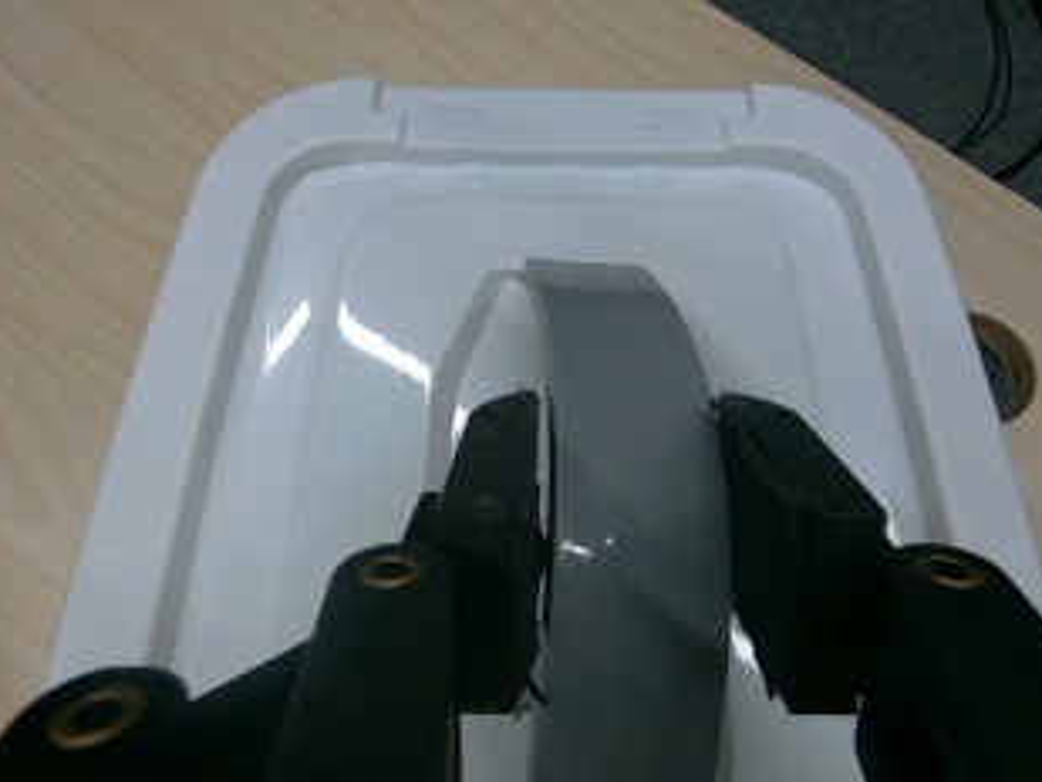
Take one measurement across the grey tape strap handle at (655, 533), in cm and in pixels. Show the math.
Physical size ≈ 2.2 cm
Edges: (556, 534), (728, 533)
Size in the image = √((728 - 556)² + (534 - 533)²) = 172 px
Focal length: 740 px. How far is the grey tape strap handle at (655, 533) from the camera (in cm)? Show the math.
Depth = focal length · physical size / size in the image = 740 · 2.2 / 172 = 9.5 cm
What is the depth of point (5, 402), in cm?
29.3
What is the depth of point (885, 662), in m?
0.068
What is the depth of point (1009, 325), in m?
0.307
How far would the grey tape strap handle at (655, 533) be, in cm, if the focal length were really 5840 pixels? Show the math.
Depth = focal length · physical size / size in the image = 5840 · 2.2 / 172 = 74.7 cm
